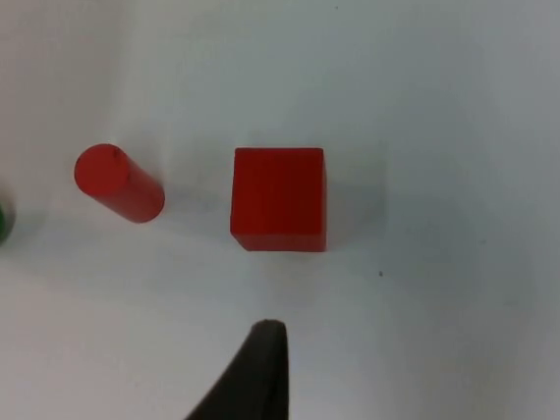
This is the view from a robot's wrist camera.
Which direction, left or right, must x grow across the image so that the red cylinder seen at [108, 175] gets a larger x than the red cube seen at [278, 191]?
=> Left
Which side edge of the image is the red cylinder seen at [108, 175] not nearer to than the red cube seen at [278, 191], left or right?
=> Right
